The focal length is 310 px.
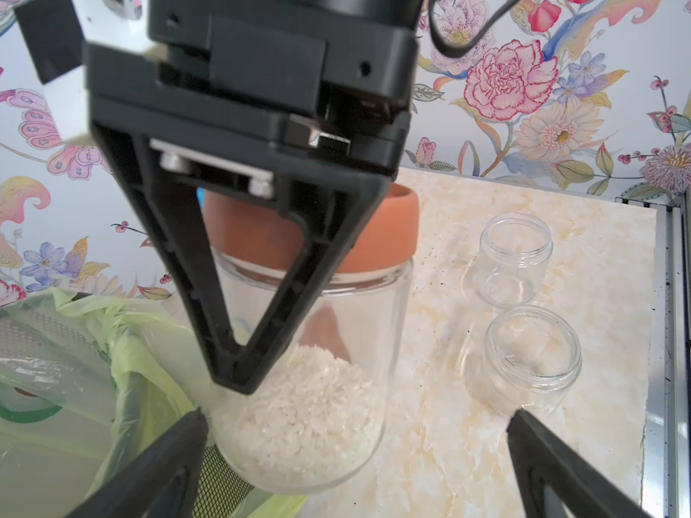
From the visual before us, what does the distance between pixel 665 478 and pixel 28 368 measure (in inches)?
21.69

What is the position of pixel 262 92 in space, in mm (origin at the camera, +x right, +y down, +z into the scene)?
(-18, -34, 68)

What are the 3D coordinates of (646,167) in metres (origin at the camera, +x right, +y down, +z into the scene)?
(0.532, -0.151, 0.518)

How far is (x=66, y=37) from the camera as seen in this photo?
4.06 inches

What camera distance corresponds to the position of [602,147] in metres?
0.538

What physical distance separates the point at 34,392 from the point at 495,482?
1.328ft

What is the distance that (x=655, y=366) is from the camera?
1.151 feet

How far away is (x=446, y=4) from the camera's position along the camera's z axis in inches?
21.21

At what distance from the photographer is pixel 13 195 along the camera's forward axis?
1.334 feet

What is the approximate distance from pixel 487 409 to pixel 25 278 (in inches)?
24.33

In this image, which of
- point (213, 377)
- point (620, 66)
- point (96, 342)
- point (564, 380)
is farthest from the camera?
point (620, 66)

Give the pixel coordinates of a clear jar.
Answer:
(341, 310)

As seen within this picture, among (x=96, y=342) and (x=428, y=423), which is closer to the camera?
(x=96, y=342)

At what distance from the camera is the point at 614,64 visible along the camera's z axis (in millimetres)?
460

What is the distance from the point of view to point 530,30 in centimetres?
49.2

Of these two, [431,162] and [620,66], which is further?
[431,162]

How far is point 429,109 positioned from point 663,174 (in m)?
0.441

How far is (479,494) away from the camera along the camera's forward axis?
307 mm
